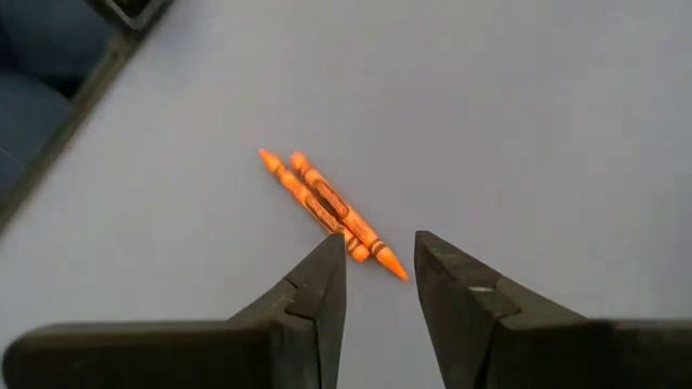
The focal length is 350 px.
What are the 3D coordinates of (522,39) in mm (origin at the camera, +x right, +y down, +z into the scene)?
(113, -99, 222)

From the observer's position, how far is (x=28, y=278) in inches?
8.45

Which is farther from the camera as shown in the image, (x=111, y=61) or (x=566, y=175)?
(x=111, y=61)

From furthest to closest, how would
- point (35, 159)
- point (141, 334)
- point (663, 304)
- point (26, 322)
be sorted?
point (35, 159), point (26, 322), point (663, 304), point (141, 334)

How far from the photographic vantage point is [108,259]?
0.211 metres

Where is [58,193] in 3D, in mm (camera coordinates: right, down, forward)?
(-190, -1, 232)

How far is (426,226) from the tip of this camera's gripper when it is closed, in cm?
8.8

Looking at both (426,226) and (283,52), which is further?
(283,52)

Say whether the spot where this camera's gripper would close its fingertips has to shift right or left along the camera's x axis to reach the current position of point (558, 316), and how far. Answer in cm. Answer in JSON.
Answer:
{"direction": "right", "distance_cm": 2.5}

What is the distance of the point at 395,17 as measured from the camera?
24.3 centimetres

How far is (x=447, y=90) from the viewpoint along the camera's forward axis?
0.712 ft

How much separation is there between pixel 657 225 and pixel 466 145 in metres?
0.101

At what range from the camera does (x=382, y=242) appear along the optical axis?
0.188 metres

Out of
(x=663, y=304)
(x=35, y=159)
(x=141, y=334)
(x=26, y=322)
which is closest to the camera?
(x=141, y=334)

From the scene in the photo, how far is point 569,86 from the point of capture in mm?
207

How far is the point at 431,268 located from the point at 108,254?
0.208 meters

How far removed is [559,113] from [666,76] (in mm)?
64

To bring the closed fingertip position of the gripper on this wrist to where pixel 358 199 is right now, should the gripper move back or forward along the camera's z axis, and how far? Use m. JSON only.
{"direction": "forward", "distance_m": 0.092}

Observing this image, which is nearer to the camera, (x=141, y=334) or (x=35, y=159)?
(x=141, y=334)

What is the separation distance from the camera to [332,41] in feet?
0.798

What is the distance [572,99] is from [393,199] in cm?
12.0

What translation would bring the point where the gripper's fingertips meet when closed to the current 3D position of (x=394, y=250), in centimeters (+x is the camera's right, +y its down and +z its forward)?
(1.6, 1.1, 8.0)

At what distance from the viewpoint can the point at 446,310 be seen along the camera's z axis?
0.079m

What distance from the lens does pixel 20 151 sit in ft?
0.831

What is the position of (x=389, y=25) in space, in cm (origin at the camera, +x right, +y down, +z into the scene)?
(3.0, -11.7, 24.1)

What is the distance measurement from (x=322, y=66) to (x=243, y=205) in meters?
0.107

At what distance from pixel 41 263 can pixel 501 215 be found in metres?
0.275
